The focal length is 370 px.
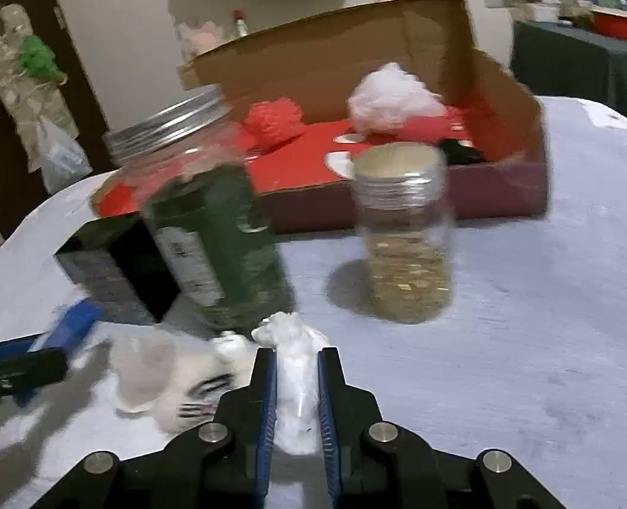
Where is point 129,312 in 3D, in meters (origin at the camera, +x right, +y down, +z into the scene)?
(-0.122, 0.038, 0.225)

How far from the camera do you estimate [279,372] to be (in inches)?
4.43

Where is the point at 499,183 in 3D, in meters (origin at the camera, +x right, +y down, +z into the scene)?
(0.108, -0.042, 0.195)

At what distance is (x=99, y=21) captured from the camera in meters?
1.238

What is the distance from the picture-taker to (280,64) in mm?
423

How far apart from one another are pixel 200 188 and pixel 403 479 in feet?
0.418

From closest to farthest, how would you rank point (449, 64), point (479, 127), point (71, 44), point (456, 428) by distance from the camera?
point (456, 428), point (479, 127), point (449, 64), point (71, 44)

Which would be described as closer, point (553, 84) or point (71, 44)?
point (553, 84)

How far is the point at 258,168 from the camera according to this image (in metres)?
0.385

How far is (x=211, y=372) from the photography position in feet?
0.547

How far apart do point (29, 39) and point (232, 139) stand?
64.62 inches

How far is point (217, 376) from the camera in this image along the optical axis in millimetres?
164

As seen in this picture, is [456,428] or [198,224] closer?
[456,428]

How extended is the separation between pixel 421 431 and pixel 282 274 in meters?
0.104

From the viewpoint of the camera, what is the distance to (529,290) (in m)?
0.168

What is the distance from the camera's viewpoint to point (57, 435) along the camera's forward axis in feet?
0.531

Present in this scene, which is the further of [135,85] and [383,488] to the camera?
[135,85]

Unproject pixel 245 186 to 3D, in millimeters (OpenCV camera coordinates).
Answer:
(-30, -30, 162)

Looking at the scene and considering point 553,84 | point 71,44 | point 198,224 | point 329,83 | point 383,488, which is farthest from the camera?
point 71,44

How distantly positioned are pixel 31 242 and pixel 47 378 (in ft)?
1.429

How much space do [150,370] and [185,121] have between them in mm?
127

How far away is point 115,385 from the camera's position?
0.618ft

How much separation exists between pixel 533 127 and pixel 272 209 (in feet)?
0.567
